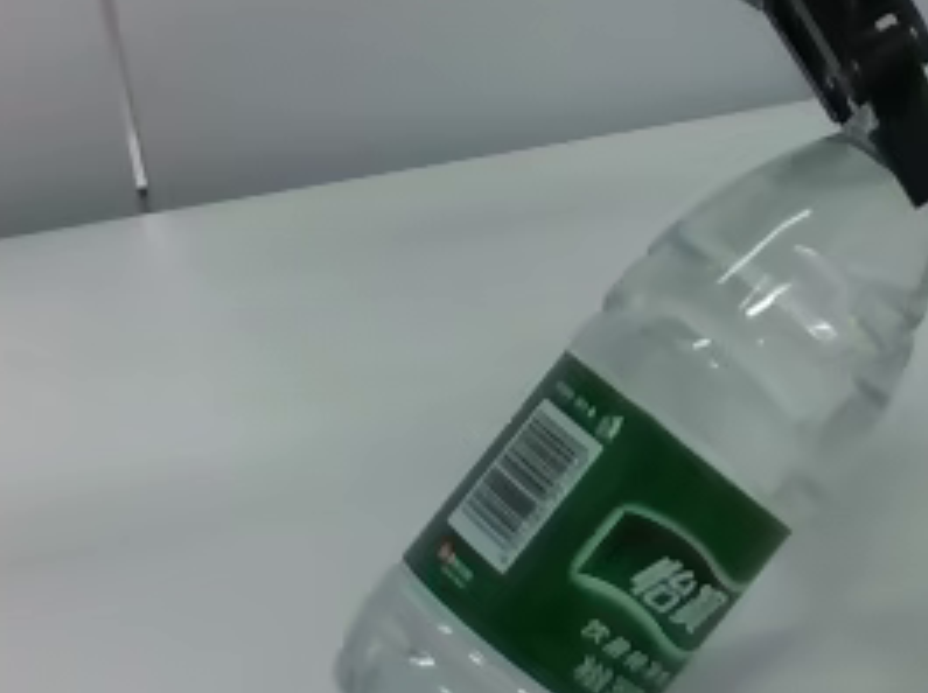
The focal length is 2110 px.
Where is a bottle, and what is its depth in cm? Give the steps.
Pixel: (614, 526)
Endpoints: (537, 389), (767, 562)
Size in pixels = √((767 − 537)² + (562 − 389)²) = 288 px
Actual size ≈ 5.7 cm
Distance from the camera = focal length × actual size / size in pixels = 2110 × 5.7 / 288 = 41.8 cm
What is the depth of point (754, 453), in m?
0.414
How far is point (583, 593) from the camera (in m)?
0.413
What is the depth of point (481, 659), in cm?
41.6
